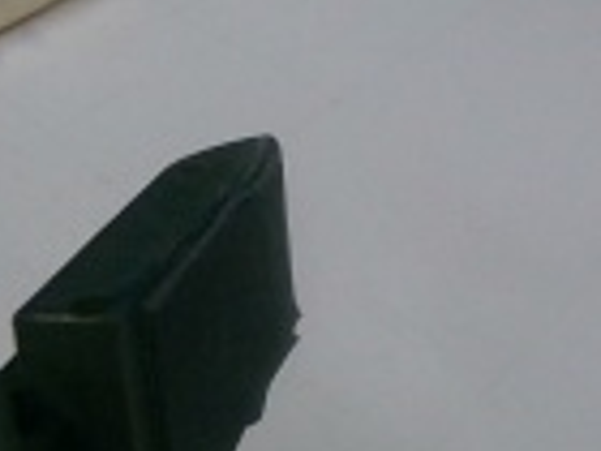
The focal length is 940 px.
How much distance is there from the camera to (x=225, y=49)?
0.377 m

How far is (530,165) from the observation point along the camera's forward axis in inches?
12.70

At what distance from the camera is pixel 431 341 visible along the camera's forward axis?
0.884 feet

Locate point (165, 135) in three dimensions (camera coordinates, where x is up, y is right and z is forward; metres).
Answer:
(0.031, -0.045, 0.341)

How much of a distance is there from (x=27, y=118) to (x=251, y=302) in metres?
0.276

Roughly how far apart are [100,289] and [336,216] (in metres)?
0.235

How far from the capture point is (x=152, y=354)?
0.074 meters

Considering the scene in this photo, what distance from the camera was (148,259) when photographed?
7.8 cm

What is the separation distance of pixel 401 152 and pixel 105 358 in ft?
0.870

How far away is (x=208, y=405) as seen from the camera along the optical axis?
82 millimetres

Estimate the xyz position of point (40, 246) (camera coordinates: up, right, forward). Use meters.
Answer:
(-0.006, -0.074, 0.305)

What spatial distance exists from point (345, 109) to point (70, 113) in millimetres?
94

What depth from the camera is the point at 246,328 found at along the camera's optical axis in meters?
0.090

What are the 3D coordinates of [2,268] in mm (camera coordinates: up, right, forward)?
(-12, -83, 299)

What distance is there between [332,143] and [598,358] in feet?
0.408

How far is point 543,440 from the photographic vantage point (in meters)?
0.244

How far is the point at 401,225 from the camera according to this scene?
30.4 centimetres
